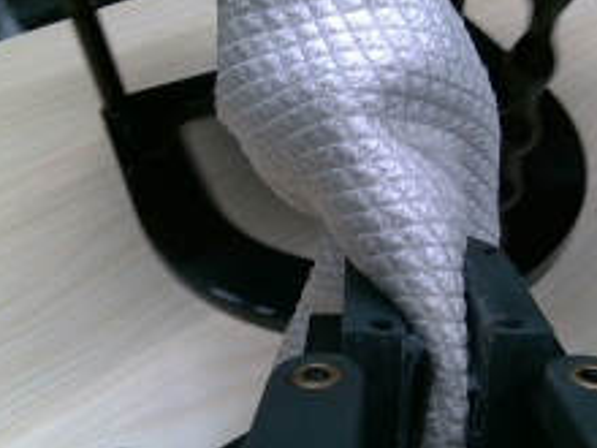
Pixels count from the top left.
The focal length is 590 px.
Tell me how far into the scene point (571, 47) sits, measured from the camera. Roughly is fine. 43 centimeters
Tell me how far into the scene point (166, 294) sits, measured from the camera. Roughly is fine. 30 centimeters
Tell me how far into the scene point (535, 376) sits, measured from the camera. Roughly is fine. 7 centimeters
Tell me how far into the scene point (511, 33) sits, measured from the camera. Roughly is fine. 44 centimeters
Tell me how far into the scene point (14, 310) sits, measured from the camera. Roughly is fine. 30 centimeters
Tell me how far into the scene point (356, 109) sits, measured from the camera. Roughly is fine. 9 centimeters
